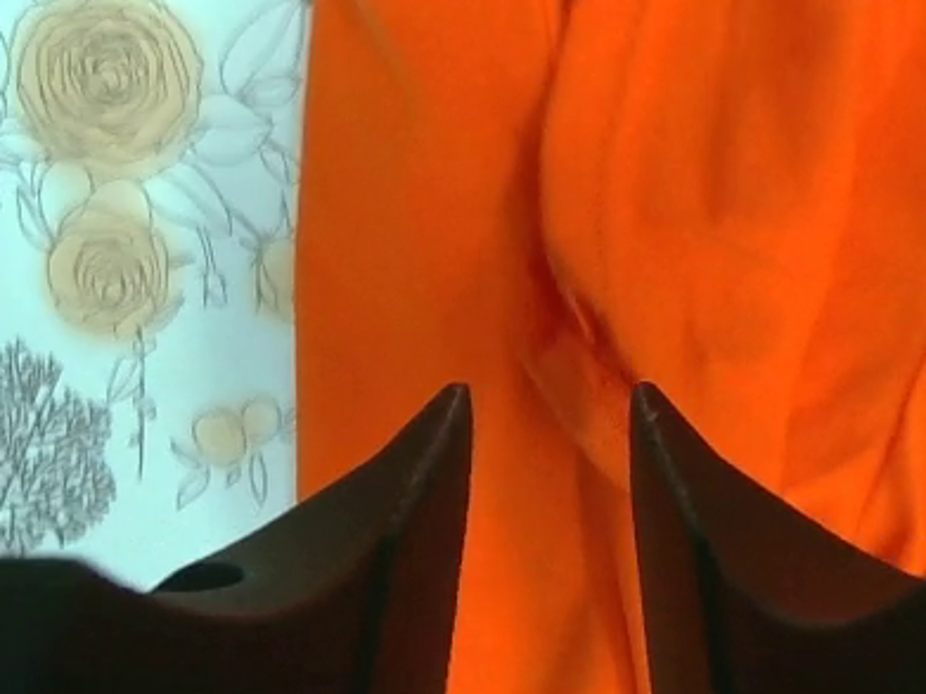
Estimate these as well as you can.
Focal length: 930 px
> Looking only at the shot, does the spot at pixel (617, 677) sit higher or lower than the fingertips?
Lower.
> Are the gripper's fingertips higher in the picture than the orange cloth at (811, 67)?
Nope.
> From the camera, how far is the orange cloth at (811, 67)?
7 inches.
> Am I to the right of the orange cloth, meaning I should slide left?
Nope.
